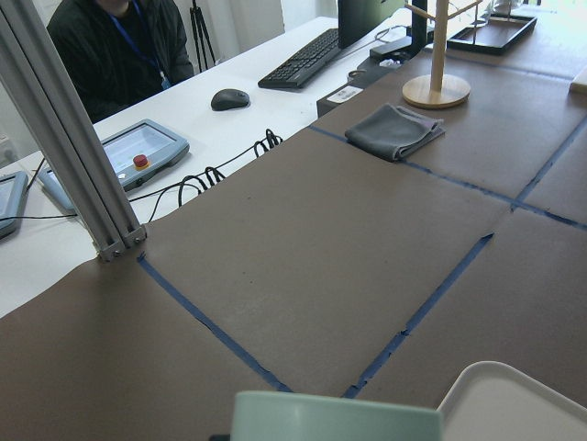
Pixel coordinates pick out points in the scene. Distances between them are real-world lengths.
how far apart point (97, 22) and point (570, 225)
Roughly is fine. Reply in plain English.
It comes to 1.49 metres.
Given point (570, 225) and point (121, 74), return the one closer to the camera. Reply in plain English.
That's point (570, 225).
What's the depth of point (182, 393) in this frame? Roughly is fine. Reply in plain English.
Its depth is about 0.43 metres.
